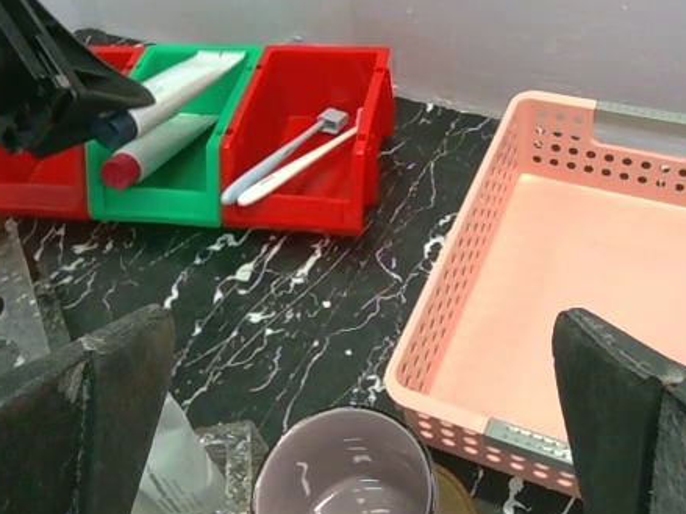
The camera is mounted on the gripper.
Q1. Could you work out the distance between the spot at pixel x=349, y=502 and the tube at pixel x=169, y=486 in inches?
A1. approx. 4.4 inches

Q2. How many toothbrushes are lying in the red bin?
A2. Two

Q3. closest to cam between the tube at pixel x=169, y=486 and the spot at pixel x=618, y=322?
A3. the tube at pixel x=169, y=486

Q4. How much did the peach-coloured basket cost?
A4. The photo can't tell us what the basket cost.

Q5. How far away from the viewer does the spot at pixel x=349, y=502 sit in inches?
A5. approx. 15.5 inches

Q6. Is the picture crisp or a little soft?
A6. A little soft

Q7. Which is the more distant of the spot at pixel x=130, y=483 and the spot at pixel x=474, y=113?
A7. the spot at pixel x=474, y=113

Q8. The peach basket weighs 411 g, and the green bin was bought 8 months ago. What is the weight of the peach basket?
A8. The peach basket weighs 411 g.

